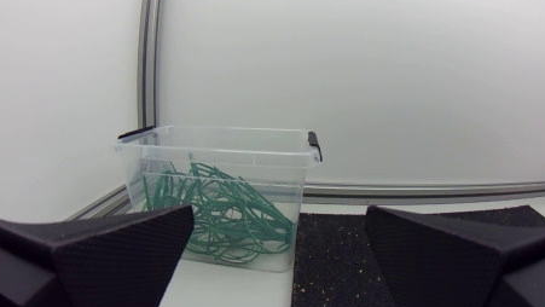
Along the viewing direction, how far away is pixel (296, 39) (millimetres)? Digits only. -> 578
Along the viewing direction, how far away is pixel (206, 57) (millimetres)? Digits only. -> 610
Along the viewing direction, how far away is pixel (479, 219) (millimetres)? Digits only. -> 442
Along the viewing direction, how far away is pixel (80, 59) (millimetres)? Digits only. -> 387
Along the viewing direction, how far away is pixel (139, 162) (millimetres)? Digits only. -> 336
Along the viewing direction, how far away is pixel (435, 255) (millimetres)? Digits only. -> 61
